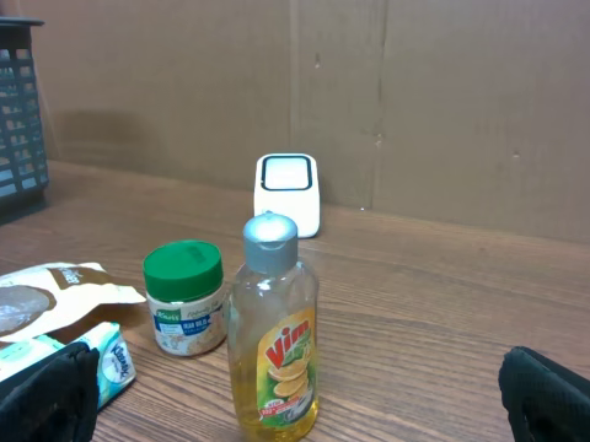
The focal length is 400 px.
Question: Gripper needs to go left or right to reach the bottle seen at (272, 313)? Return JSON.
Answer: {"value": "left"}

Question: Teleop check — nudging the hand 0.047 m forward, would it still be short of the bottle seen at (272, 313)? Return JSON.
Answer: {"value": true}

